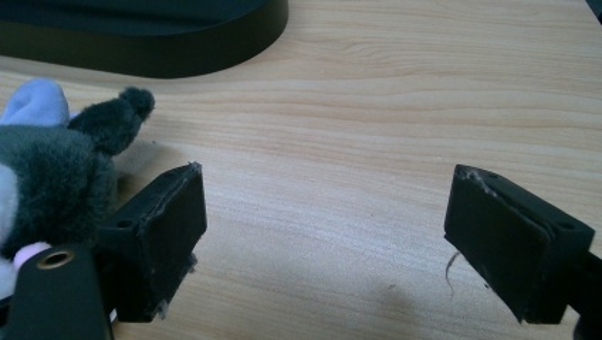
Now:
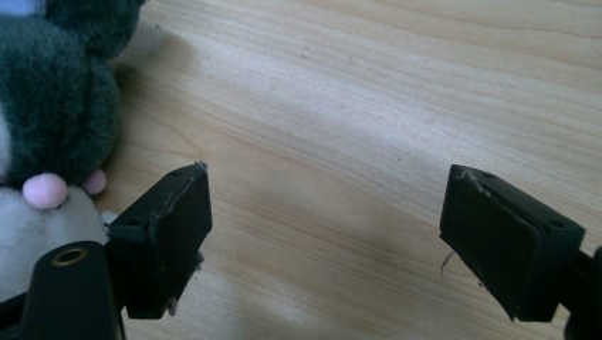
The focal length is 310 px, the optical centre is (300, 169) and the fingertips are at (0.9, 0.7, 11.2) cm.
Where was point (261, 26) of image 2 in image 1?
[239, 132]
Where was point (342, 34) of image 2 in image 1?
[304, 129]
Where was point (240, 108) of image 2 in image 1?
[221, 192]
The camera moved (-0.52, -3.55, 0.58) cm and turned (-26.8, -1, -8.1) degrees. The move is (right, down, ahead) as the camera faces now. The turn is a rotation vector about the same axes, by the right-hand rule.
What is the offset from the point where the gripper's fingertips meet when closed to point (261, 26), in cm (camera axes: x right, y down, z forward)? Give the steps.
In image 1: (239, 132)
Lens distortion: small
Corrected for the turn = (239, 132) rotated by (26.8, 1, 8.1) degrees = (252, -47)
Disparity in y = -47 − 26 = -73 px
Pixels from centre = -47 − 169 = -216 px
Depth = (focal length × move down − pixels from centre × move ahead) ÷ disparity = (310 × (-3.55) − (-216) × 0.58) ÷ (-73) = (-1100.5 − (-125.28)) ÷ (-73) = -975.22 ÷ (-73) = 13.4 cm
Right of the camera = (x − centre x) × depth ÷ focal length = (261 − 300) × 13.4 ÷ 310 = -1.7 cm
Down from the camera = (y − centre y) × depth ÷ focal length = (26 − 169) × 13.4 ÷ 310 = -6.2 cm
From the fingertips = (right, down, depth) − fingertips = (-1.7, -6.2, 13.4) − (0.9, 0.7, 11.2) = (-2.6, -6.9, 2.2) cm
Between the fingers? no
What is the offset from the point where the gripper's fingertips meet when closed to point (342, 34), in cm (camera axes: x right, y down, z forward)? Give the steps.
In image 1: (304, 129)
Lens distortion: small
Corrected for the turn = (304, 129) rotated by (26.8, 1, 8.1) degrees = (329, -39)
Disparity in y = -39 − 34 = -73 px
Pixels from centre = -39 − 169 = -208 px
Depth = (focal length × move down − pixels from centre × move ahead) ÷ disparity = (310 × (-3.55) − (-208) × 0.58) ÷ (-73) = (-1100.5 − (-120.64)) ÷ (-73) = -979.86 ÷ (-73) = 13.4 cm
Right of the camera = (x − centre x) × depth ÷ focal length = (342 − 300) × 13.4 ÷ 310 = 1.8 cm
Down from the camera = (y − centre y) × depth ÷ focal length = (34 − 169) × 13.4 ÷ 310 = -5.8 cm
From the fingertips = (right, down, depth) − fingertips = (1.8, -5.8, 13.4) − (0.9, 0.7, 11.2) = (0.9, -6.5, 2.2) cm
Between the fingers? no
